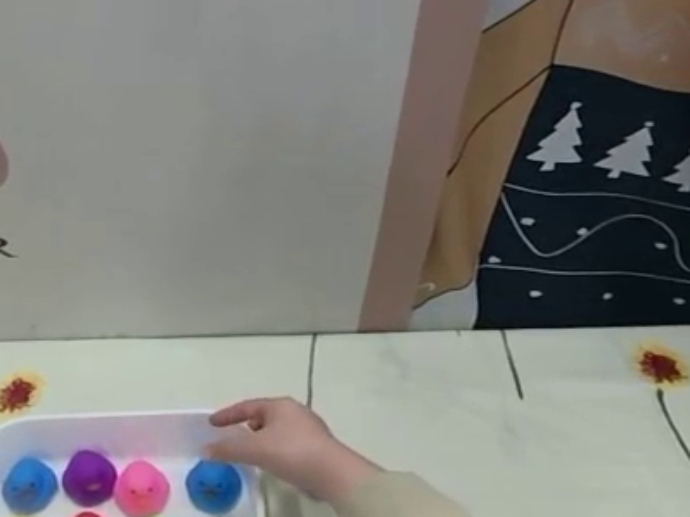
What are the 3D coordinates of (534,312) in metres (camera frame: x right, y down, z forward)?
(0.186, 0.056, 0.897)

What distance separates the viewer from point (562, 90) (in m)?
0.73

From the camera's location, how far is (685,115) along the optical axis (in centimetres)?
75.4

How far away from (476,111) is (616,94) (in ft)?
0.40

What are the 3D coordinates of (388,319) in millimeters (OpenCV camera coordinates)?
(42, 68, 882)

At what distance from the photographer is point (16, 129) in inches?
26.41

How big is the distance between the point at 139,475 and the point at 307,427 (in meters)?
0.17

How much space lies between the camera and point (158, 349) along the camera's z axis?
2.861 ft

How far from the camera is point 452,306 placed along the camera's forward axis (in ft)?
2.86

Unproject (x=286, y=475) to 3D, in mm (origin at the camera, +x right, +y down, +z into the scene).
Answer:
(-44, 167, 604)

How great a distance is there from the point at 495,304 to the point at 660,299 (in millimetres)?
164

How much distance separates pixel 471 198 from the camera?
30.95 inches

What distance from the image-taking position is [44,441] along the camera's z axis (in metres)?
0.72

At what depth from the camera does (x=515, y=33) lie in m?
0.67

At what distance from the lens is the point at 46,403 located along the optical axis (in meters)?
0.78
